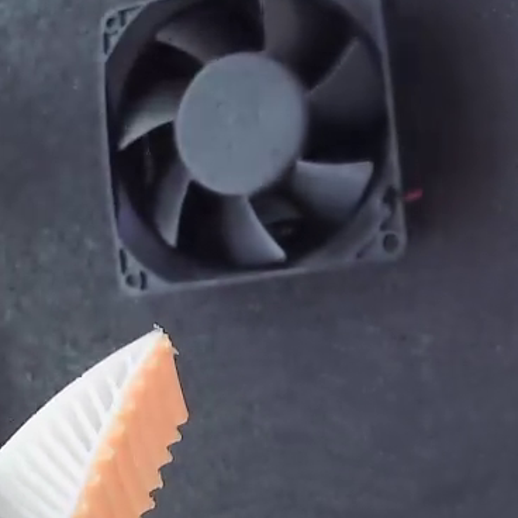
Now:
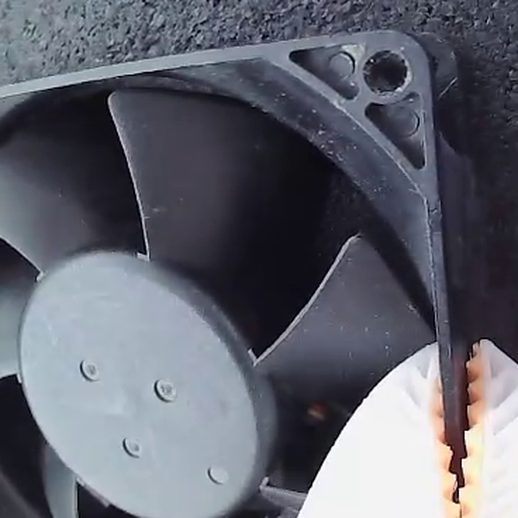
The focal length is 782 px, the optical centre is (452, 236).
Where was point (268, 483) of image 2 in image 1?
[311, 163]
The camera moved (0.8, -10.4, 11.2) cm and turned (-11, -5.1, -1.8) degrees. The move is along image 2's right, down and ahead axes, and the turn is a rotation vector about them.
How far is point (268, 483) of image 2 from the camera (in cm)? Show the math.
Same point in image 1: (311, 163)
Lens distortion: too large to triangulate
Estimated depth ≈ 11.0 cm
